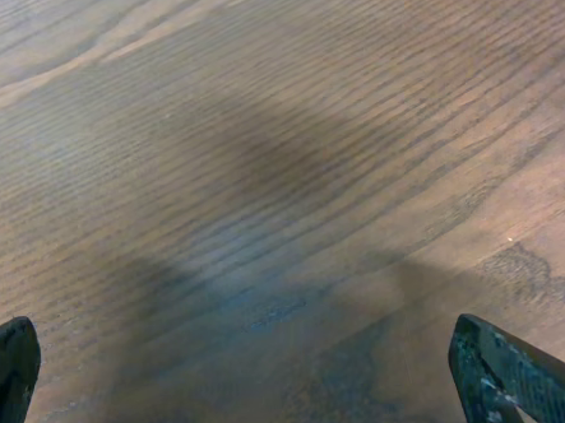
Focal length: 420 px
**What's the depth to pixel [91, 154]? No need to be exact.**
About 18 centimetres

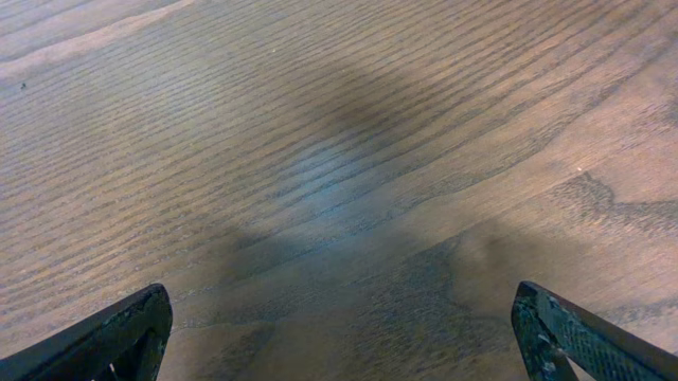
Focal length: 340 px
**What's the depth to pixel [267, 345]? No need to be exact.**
About 12 centimetres

